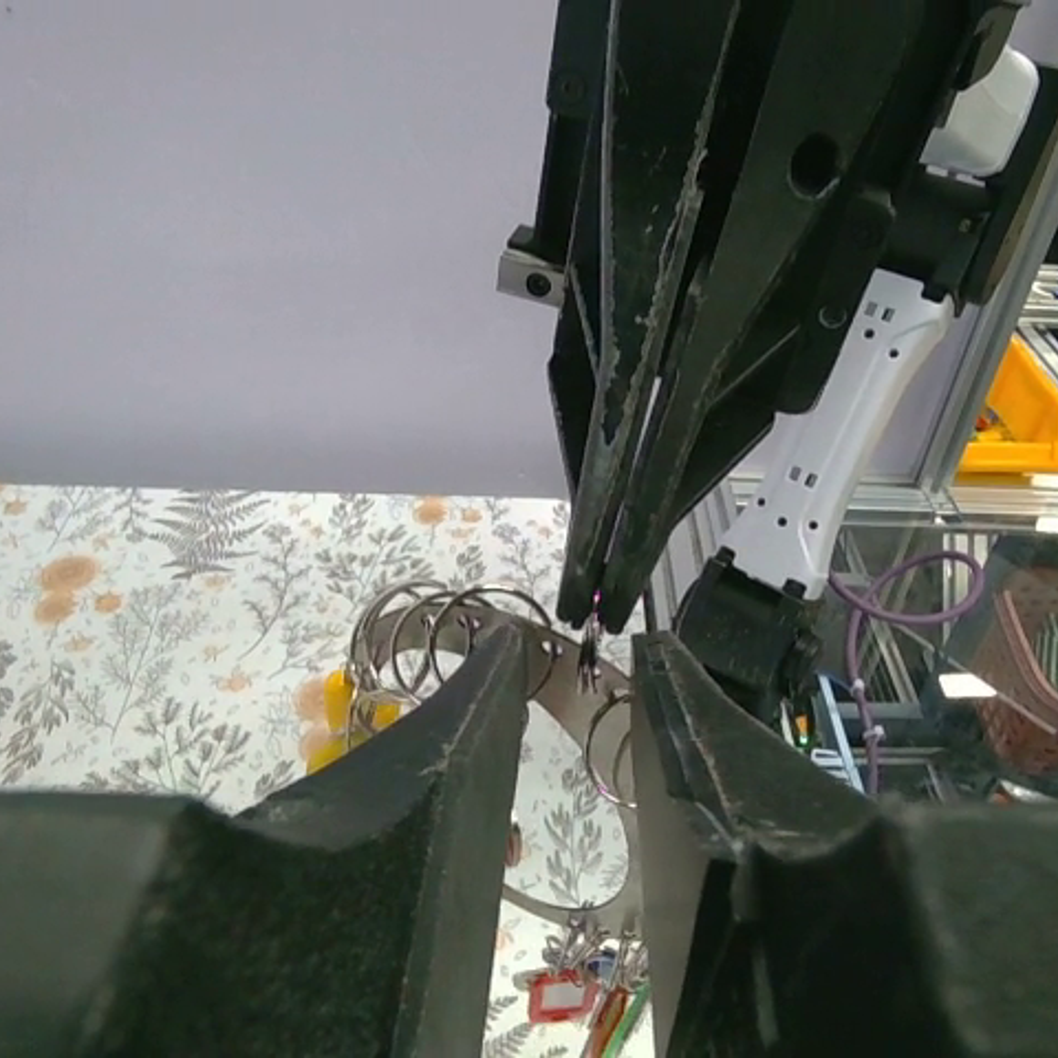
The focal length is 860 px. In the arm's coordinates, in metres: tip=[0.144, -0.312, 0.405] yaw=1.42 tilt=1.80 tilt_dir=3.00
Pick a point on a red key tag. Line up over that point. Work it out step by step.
Red key tag: pixel (560, 997)
Spot straight below the gripper: (572, 647)
Offset right in the image ≈ 0.007 m
Offset up in the image ≈ 0.117 m (measured in the arm's xy plane; from this camera angle, the point appears below the landing spot)
Image right, in the arm's axes = (cos(yaw), sin(yaw)) = (cos(1.42), sin(1.42)) = (0.150, 0.989)
Image up, in the arm's axes = (-sin(yaw), cos(yaw)) = (-0.989, 0.150)
Move = offset right * image right + offset up * image up = 0.007 * (0.150, 0.989) + 0.117 * (-0.989, 0.150) = (-0.115, 0.024) m
Target = tip + move = (0.144, -0.312) + (-0.115, 0.024) = (0.029, -0.288) m
Distance to move = sqrt((-0.115)^2 + 0.024^2) = 0.117 m
Lined up to begin with (within 0.02 m)? 0.117 >= 0.02, so no
